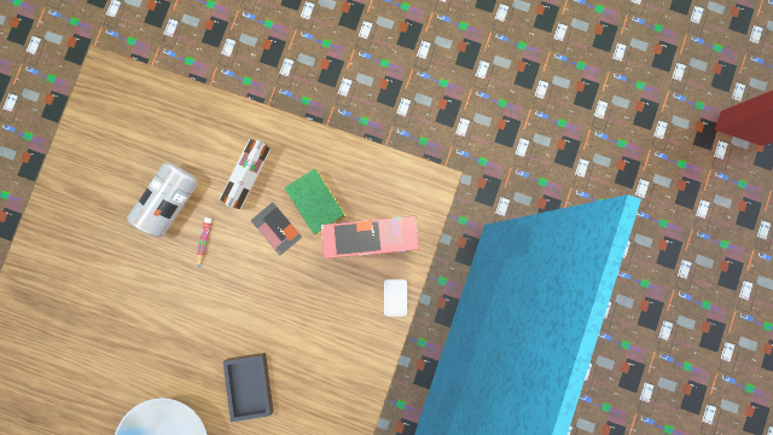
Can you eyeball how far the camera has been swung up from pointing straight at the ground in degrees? 4 deg.
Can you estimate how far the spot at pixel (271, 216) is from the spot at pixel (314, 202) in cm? 10 cm.
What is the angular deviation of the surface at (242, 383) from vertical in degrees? 90 deg.
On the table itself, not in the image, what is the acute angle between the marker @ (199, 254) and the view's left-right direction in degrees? 79 deg.
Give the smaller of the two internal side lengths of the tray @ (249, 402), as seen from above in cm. 6 cm.
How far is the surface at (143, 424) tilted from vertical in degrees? 44 deg.
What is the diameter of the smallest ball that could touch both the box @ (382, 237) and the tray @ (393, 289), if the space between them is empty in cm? 5 cm.
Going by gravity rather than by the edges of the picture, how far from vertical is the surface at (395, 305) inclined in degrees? 90 deg.
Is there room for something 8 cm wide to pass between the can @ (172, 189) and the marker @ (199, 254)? No.
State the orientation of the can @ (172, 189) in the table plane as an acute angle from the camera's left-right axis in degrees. 57 deg.
